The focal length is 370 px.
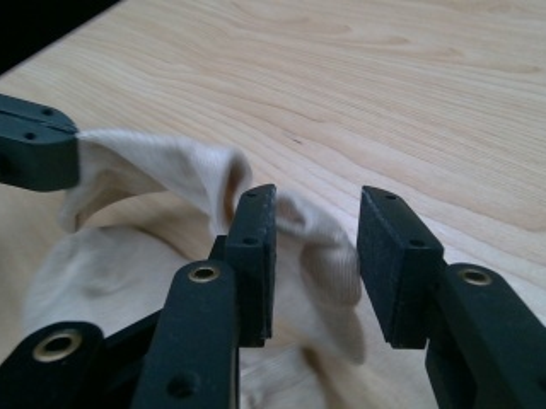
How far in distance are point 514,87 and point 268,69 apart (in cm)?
16.0

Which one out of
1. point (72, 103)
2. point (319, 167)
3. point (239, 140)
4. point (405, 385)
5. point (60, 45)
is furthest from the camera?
point (60, 45)

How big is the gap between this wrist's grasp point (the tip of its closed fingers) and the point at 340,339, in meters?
0.06

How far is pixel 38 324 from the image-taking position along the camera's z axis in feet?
0.61

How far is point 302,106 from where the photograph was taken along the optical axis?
9.38 inches

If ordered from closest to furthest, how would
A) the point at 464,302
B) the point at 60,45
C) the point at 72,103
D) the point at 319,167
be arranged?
the point at 464,302
the point at 319,167
the point at 72,103
the point at 60,45

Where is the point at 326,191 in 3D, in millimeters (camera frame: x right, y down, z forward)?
(28, -7, 192)

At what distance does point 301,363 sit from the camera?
0.454 feet

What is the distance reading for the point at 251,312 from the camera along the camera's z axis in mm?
76

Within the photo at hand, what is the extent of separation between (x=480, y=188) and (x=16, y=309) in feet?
0.79

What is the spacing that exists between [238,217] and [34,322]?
159 millimetres

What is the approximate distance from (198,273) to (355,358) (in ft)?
0.31

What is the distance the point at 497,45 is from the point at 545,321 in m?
0.18

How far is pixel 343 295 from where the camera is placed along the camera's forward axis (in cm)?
11.4

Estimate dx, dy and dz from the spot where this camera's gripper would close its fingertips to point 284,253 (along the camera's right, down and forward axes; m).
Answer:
(-0.010, 0.009, 0.009)

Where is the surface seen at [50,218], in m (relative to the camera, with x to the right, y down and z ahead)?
(-0.137, 0.009, 0.234)

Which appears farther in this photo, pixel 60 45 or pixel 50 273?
pixel 60 45

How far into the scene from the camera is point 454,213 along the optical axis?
16.6 cm

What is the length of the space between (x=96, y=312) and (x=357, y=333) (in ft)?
0.40

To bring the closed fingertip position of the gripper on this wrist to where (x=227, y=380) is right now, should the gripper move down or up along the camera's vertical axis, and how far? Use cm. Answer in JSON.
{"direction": "down", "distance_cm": 1.6}

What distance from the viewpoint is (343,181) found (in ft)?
0.63

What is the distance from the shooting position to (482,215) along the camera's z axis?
16.2cm

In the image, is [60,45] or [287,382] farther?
[60,45]

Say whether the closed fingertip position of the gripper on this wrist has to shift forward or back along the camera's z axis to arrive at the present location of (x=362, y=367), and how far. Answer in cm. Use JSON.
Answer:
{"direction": "forward", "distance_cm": 2.6}

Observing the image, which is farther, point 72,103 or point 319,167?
point 72,103

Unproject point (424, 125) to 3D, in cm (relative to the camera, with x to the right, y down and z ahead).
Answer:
(8.4, -4.4, 20.3)

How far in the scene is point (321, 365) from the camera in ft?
0.47
